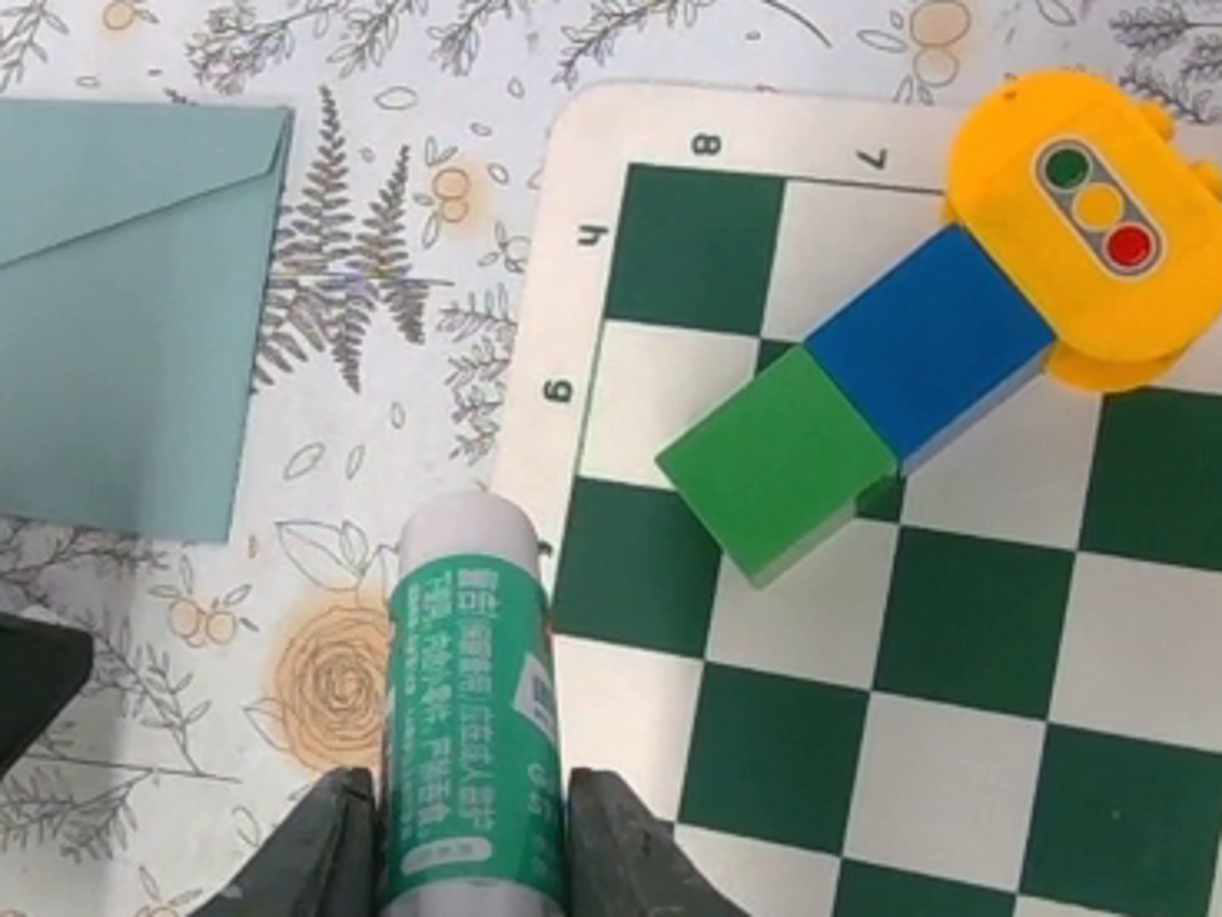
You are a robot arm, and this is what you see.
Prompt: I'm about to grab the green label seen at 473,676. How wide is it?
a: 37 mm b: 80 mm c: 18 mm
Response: c

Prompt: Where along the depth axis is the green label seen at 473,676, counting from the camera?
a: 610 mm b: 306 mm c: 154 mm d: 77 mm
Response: c

